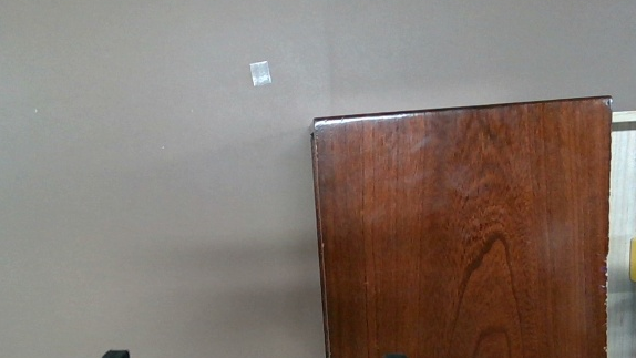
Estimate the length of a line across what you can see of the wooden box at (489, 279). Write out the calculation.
Real span ≈ 25.9 cm
Edge pixels: (320, 279), (607, 279)
Apparent span = 607 - 320 = 287 px
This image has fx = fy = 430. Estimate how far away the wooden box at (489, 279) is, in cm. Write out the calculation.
Distance = focal length · real span / apparent span = 430 · 25.9 / 287 = 38.8 cm
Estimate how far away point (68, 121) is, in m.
0.587
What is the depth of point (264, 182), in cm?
59.0
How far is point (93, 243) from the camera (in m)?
0.609
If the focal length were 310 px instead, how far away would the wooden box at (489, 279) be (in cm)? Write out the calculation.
Distance = focal length · real span / apparent span = 310 · 25.9 / 287 = 28.0 cm
